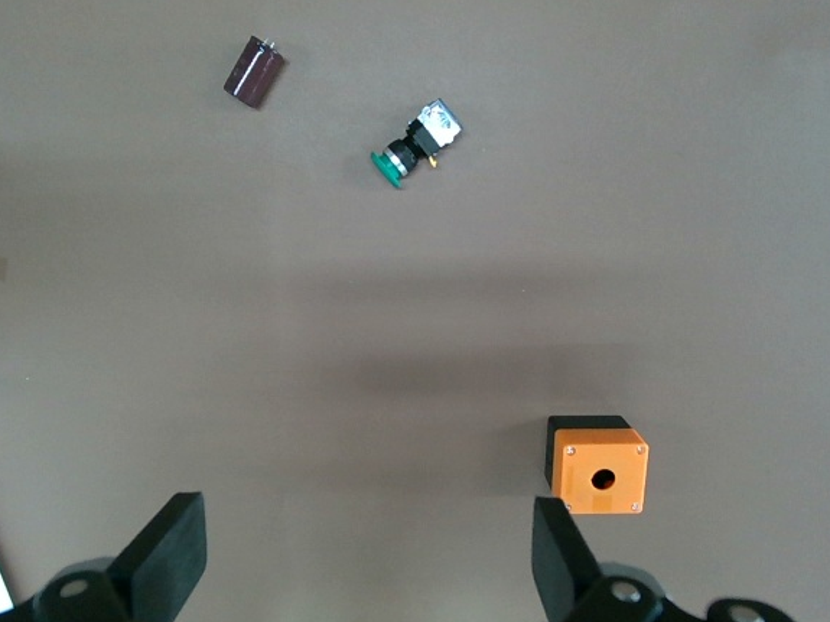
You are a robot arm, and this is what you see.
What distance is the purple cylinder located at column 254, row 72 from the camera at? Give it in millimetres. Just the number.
469
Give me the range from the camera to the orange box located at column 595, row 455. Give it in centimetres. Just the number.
50.4
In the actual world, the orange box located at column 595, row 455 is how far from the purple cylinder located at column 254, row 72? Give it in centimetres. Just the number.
44.8
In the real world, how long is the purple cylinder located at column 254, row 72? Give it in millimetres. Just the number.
53
